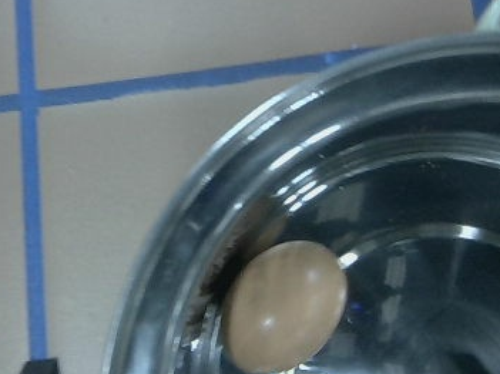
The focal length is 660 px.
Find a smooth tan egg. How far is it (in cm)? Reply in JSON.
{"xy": [284, 306], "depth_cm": 26.7}
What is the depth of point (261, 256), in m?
0.282
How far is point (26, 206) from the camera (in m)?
0.387
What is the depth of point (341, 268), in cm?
29.1
